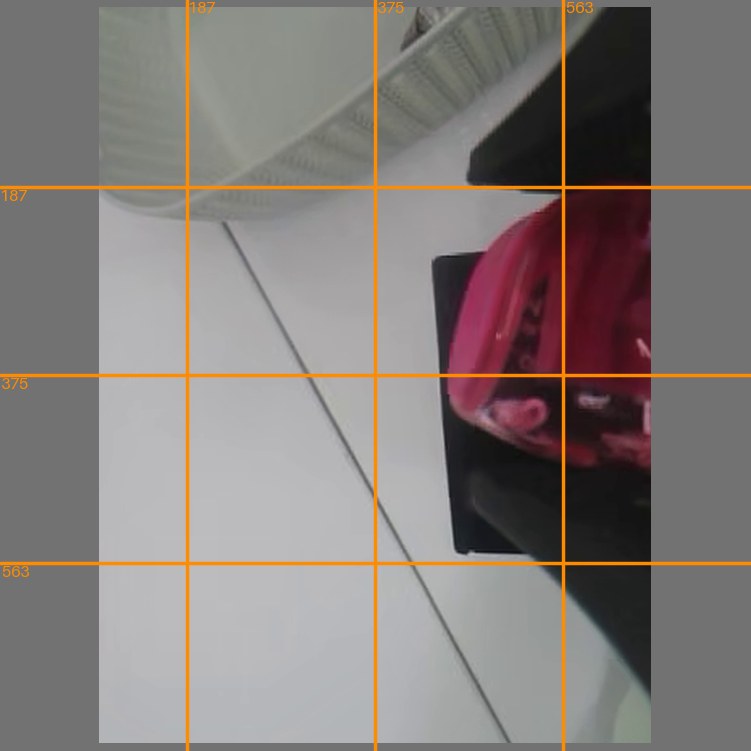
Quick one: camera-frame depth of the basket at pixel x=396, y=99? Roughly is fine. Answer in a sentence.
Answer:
In camera coordinates, the basket at pixel x=396, y=99 has a depth of 23 centimeters.
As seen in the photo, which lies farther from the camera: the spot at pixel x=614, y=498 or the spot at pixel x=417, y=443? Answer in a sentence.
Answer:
When the spot at pixel x=614, y=498 and the spot at pixel x=417, y=443 are compared by camera distance, the farther is the spot at pixel x=417, y=443.
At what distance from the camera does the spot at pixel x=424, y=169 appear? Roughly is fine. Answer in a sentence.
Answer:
The scene depth at the spot at pixel x=424, y=169 is 30 centimeters.
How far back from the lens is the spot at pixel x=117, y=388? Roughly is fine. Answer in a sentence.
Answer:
The z-distance from the camera to the spot at pixel x=117, y=388 is 34 centimeters.
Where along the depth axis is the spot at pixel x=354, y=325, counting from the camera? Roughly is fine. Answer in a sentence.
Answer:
Looking through the camera, the spot at pixel x=354, y=325 is about 31 centimeters away.
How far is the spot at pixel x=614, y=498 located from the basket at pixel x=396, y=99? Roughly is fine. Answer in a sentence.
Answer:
As the crow flies, the spot at pixel x=614, y=498 to the basket at pixel x=396, y=99 is 16 centimeters.
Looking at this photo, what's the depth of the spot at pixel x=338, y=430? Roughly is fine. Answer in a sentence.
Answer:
The distance between the camera and the spot at pixel x=338, y=430 comes out to 31 centimeters.
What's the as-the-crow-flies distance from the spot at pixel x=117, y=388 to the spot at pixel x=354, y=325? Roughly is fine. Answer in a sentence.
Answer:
Taking depth into account, the spot at pixel x=117, y=388 and the spot at pixel x=354, y=325 are 11 centimeters apart.
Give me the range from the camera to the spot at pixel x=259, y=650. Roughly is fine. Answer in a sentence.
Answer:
In camera coordinates, the spot at pixel x=259, y=650 has a depth of 33 centimeters.
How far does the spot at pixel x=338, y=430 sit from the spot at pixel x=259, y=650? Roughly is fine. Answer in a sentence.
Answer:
The spot at pixel x=259, y=650 and the spot at pixel x=338, y=430 sit about 10 centimeters from each other.
